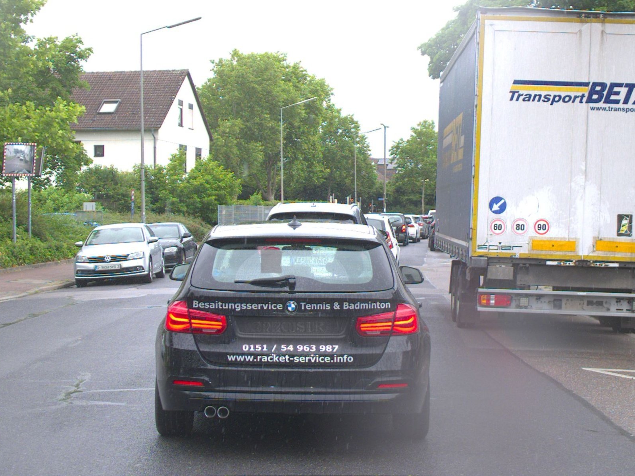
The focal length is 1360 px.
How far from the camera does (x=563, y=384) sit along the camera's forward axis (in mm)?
12624

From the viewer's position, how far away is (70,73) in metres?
47.7

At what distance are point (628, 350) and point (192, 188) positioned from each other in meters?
57.2

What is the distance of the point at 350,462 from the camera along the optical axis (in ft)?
26.4

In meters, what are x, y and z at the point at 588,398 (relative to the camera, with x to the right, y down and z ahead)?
(2.29, 1.35, 11.53)

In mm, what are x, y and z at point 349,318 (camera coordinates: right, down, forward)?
(187, 466, 7956)

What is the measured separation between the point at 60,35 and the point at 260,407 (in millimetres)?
33531

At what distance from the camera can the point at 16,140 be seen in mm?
37656

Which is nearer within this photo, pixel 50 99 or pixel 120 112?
pixel 50 99

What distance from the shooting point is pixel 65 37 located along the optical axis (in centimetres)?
4012

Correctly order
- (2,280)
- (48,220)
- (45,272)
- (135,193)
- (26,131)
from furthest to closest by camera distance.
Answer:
(135,193) > (48,220) > (26,131) > (45,272) > (2,280)

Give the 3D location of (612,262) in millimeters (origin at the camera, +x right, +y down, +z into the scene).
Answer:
(3286, 272, 15203)

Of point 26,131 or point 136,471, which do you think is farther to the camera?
point 26,131

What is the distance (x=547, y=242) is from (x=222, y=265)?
305 inches

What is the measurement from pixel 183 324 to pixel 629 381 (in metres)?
6.17

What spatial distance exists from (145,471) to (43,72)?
40472mm

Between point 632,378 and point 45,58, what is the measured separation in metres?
28.9

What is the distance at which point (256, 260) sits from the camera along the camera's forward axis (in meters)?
9.76

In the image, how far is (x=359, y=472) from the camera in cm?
793

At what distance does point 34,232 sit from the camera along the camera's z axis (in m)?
38.6

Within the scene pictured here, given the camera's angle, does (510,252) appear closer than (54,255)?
Yes

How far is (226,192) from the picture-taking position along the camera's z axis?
7353cm

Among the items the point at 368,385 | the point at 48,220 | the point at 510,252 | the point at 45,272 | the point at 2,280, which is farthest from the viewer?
the point at 48,220
